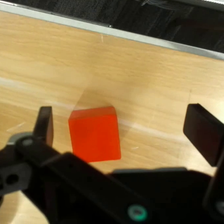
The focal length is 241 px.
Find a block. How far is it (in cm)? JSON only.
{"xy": [94, 135], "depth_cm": 19.5}
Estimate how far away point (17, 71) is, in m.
0.222
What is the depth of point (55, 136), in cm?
22.7
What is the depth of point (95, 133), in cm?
19.4
